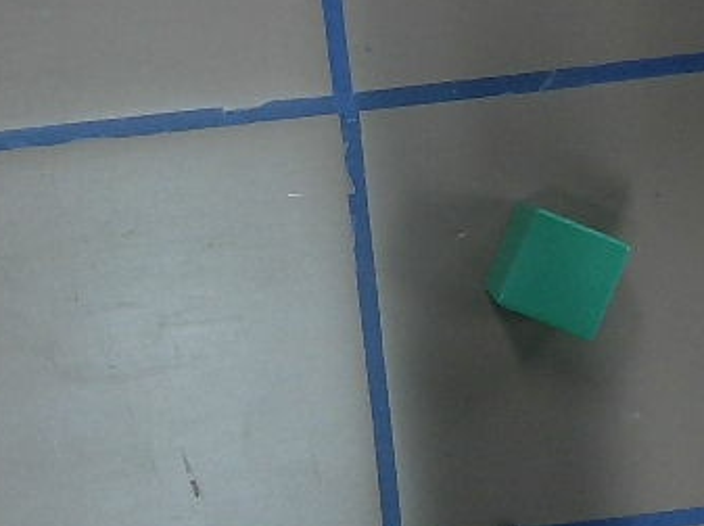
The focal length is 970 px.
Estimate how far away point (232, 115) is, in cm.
49.2
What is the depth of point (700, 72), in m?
0.489
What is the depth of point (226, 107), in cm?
49.1
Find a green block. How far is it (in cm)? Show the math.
Pixel: (558, 270)
Edges: (537, 320), (576, 223)
Size in the image = sqrt((576 - 537)**2 + (320 - 223)**2) = 105 px
Actual size ~ 4.8 cm
Depth = focal length * actual size / size in the image = 970 * 4.8 / 105 = 44.3 cm
